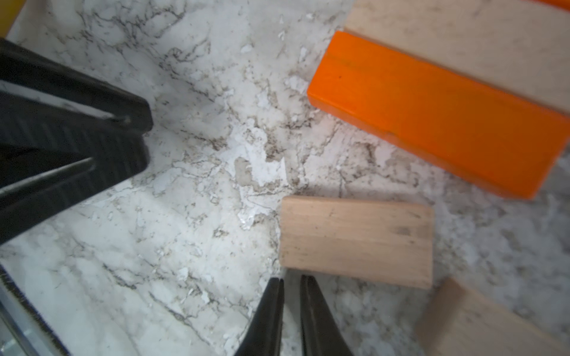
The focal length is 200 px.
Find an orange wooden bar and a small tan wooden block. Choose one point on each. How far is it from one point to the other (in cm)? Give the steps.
Orange wooden bar: at (495, 138), depth ≈ 7.1 cm
Small tan wooden block: at (361, 239), depth ≈ 7.7 cm
Gap across the image ≈ 5.7 cm
Depth gap = 7.7 − 7.1 = 0.6 cm
Straight-line distance = √(gap across the image² + depth gap²) = √(5.7² + 0.6²) = 5.7 cm
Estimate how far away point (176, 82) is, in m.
0.118
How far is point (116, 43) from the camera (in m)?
0.129
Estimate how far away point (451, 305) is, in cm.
7.6
